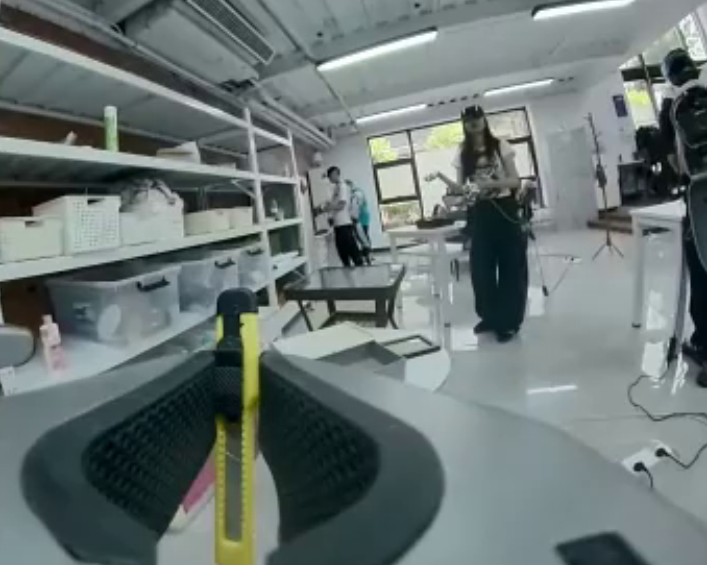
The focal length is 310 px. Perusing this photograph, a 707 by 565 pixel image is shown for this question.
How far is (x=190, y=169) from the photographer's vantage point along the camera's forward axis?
4.890 feet

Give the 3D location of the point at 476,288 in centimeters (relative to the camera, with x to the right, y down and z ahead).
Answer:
(95.4, 6.6, 257.5)

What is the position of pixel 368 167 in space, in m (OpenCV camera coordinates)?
(0.329, -1.997, 5.489)

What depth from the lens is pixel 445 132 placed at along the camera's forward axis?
5092 millimetres

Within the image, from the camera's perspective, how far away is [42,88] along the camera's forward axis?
798 mm

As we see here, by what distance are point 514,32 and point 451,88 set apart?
4.555 feet

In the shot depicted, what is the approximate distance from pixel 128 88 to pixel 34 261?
3.443ft

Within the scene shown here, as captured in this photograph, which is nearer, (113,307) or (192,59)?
(113,307)

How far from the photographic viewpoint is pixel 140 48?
1557 millimetres

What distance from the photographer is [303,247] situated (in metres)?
3.401

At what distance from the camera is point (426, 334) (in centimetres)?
274.6

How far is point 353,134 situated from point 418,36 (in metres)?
3.136

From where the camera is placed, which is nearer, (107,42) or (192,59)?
(107,42)

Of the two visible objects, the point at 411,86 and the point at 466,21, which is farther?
the point at 411,86

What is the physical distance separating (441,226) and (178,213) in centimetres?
223.7

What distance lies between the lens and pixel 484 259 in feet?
7.969

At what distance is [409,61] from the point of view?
147.26 inches
